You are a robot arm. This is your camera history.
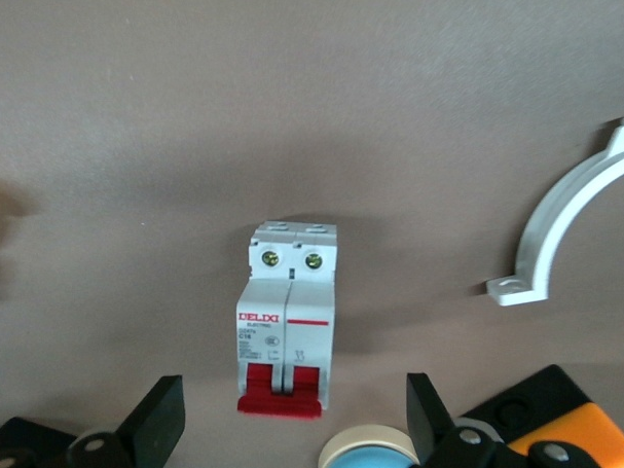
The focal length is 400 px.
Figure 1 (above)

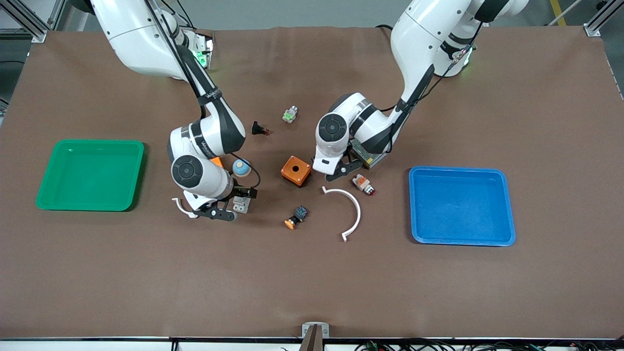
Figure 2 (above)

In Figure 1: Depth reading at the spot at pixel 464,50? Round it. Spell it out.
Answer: Seven inches
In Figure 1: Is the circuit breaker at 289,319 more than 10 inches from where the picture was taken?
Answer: No
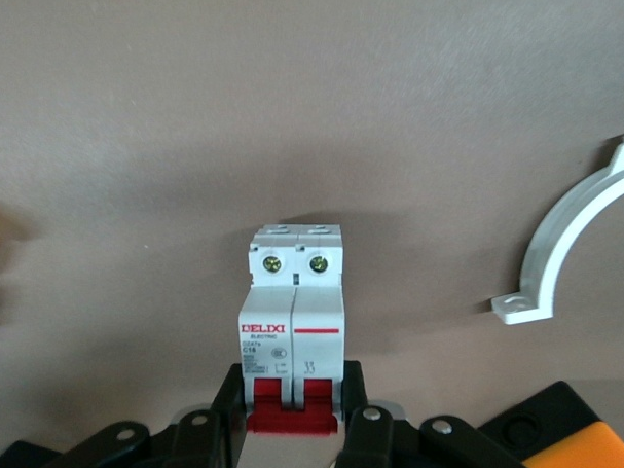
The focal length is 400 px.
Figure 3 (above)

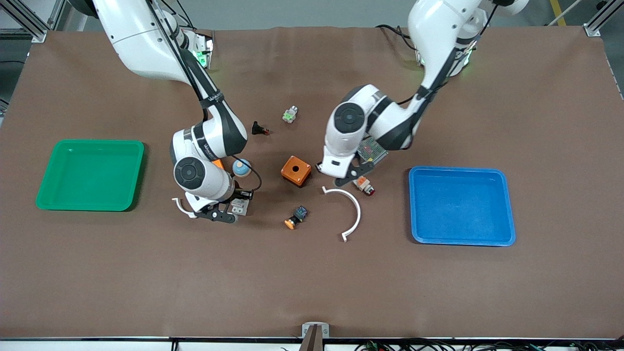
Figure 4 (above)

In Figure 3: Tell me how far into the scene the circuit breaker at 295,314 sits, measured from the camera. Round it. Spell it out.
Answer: Five inches
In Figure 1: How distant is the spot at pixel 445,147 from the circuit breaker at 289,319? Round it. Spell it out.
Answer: Four inches
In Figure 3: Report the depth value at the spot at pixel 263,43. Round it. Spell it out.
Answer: Seven inches
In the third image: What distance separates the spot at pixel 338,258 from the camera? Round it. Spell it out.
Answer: Six inches
